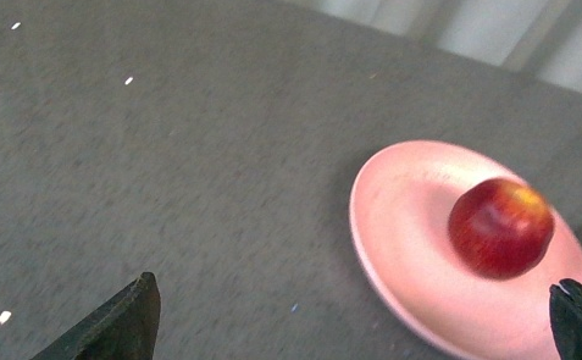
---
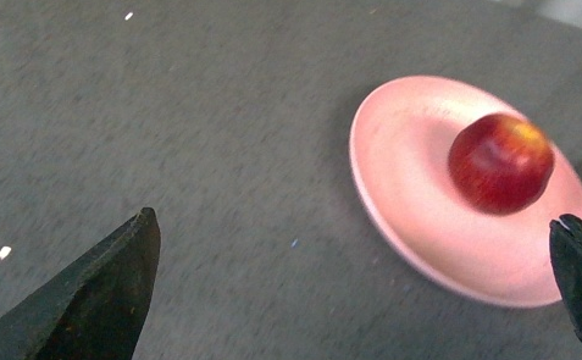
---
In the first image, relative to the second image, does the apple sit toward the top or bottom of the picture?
bottom
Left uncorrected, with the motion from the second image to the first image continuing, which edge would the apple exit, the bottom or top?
bottom
